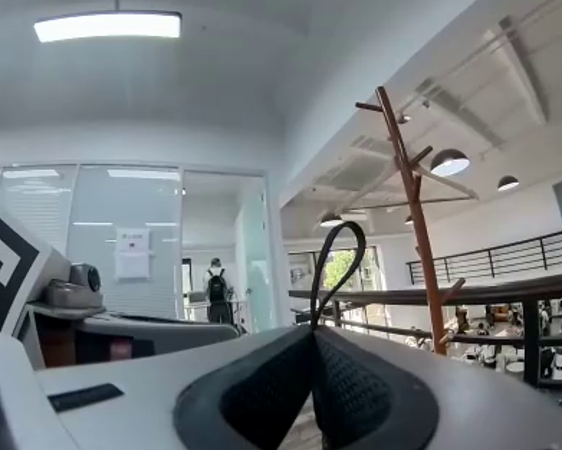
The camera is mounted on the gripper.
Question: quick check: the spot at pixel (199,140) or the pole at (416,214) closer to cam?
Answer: pole at (416,214)

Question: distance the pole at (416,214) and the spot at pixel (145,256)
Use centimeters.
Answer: 229.1

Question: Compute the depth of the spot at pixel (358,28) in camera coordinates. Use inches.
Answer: 48.2

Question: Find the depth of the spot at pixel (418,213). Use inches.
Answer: 20.4

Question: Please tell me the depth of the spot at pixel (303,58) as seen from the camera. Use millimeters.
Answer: 2052

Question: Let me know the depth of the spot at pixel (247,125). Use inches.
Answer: 104.0

